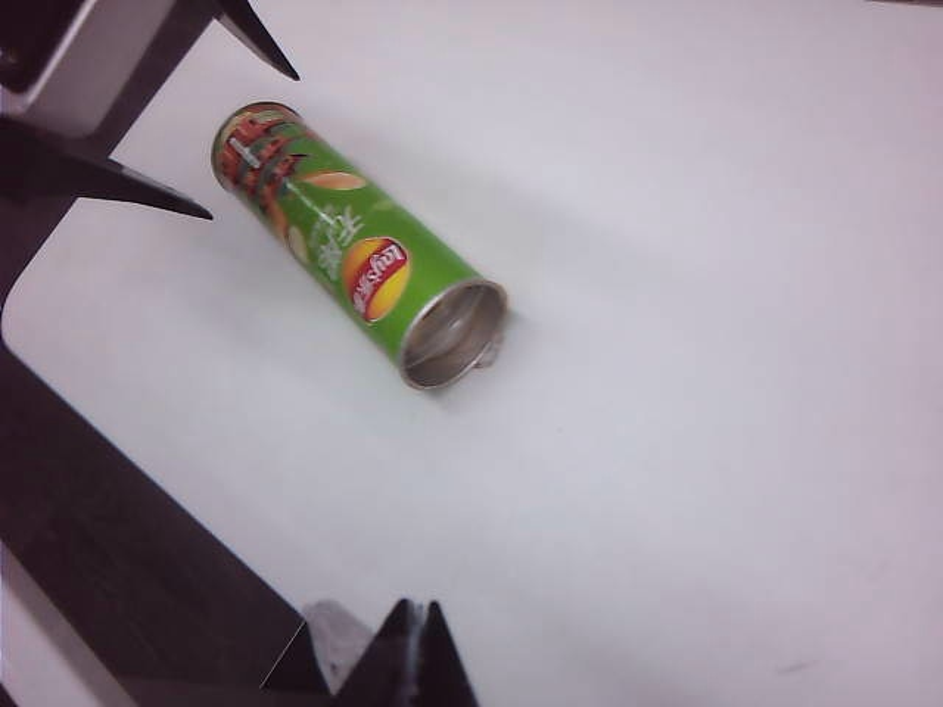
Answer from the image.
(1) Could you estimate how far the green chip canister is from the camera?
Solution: around 32.1 centimetres
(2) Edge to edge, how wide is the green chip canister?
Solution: around 5.9 centimetres
